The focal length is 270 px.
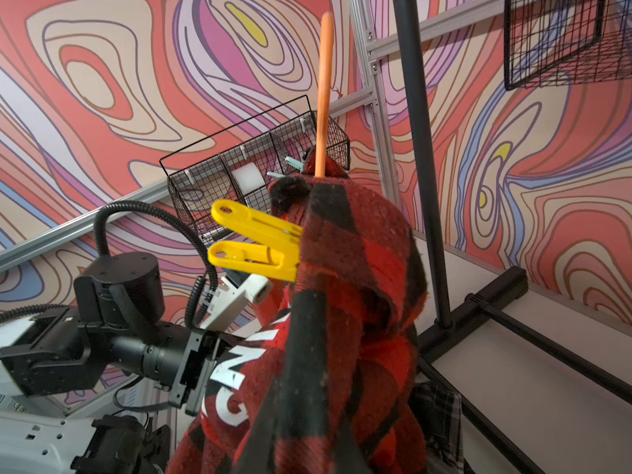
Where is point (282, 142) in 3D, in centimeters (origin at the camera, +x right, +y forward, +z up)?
(-8.3, 63.0, 21.1)

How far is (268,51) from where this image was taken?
1.891ft

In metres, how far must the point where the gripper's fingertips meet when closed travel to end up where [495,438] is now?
0.326

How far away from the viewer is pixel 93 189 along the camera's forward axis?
1.696 feet

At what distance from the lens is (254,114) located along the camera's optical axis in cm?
60.3

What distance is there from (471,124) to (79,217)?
81.3 centimetres

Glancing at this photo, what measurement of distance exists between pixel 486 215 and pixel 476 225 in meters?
0.039

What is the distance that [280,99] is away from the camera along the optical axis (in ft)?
2.025

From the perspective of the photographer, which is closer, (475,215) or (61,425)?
(61,425)

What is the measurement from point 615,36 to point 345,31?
18.58 inches

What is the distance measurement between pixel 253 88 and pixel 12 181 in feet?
1.599

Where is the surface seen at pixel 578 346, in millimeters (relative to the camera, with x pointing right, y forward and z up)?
(403, 428, -157)

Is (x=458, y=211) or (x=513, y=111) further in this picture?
(x=458, y=211)

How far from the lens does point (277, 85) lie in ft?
1.986

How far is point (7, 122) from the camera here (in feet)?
1.431

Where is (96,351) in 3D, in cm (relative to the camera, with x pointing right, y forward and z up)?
(-23.0, 26.6, -11.2)

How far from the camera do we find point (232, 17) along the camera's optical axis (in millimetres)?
531

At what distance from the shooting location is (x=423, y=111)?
1.040ft

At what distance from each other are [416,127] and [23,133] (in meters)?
0.659

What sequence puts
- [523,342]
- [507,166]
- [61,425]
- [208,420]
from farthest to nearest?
[507,166] > [523,342] > [61,425] > [208,420]

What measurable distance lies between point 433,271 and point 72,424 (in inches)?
22.08

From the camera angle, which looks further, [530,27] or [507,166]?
[507,166]

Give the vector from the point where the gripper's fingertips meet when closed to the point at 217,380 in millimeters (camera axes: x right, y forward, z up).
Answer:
(-52, 40, -18)

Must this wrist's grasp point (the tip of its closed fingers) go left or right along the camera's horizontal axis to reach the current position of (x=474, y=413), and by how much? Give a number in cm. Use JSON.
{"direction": "right", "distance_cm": 19.7}

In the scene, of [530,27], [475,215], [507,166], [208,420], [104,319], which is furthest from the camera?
[475,215]

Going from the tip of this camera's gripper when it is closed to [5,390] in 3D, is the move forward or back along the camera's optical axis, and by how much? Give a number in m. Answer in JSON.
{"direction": "forward", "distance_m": 0.149}

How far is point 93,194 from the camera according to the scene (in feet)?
1.706
